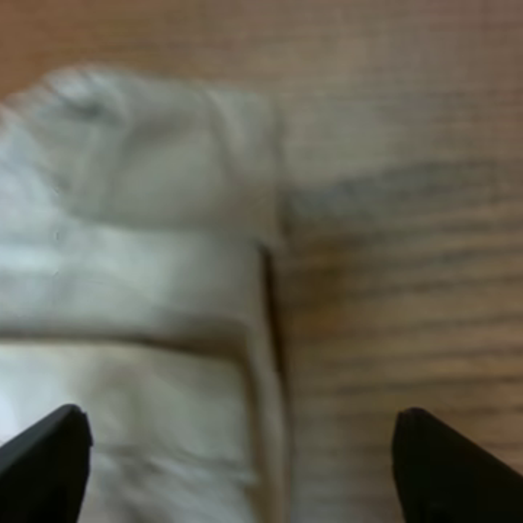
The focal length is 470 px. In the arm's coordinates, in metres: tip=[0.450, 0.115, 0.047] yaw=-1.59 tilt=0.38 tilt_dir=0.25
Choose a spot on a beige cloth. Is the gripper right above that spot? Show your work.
Beige cloth: at (109, 225)
Going straight down, the gripper lands at: (257, 365)
Gap right in the picture ≈ -0.046 m
Gap up in the picture ≈ 0.042 m
Picture right, in the arm's axes = (cos(yaw), sin(yaw)) = (cos(-1.59), sin(-1.59)) = (-0.019, -1.000)
Picture up, in the arm's axes = (-sin(yaw), cos(yaw)) = (1.000, -0.019)
Move = gap right × picture right + gap up × picture up = -0.046 × (-0.019, -1.000) + 0.042 × (1.000, -0.019) = (0.043, 0.045) m
Target = tip + move = (0.450, 0.115) + (0.043, 0.045) = (0.493, 0.160) m
Length of the move = √(0.043² + 0.045²) = 0.062 m
Lined up (within 0.02 m)? 0.062 ≥ 0.02, so no
